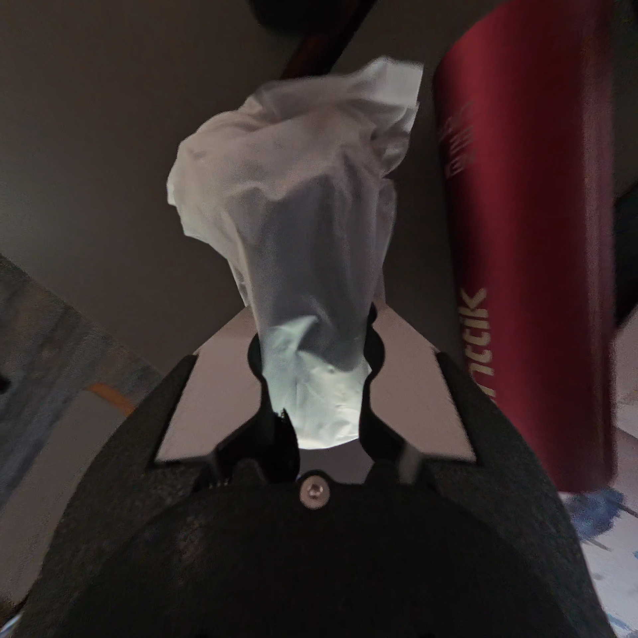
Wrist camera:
Which is nearest the camera out of pixel (201, 439) and pixel (70, 87)?
A) pixel (201, 439)
B) pixel (70, 87)
A) pixel (201, 439)

Which is nearest the camera out of pixel (29, 386) and pixel (137, 89)?
A) pixel (137, 89)
B) pixel (29, 386)
A) pixel (137, 89)

Which is nearest the camera out of pixel (364, 29) and pixel (87, 227)?
A) pixel (87, 227)
B) pixel (364, 29)
B) pixel (364, 29)

Quick one: depth of pixel (340, 500)?
A) 10.6 centimetres
B) 1.2 centimetres
C) 5.1 centimetres
D) 2.4 centimetres
C) 5.1 centimetres

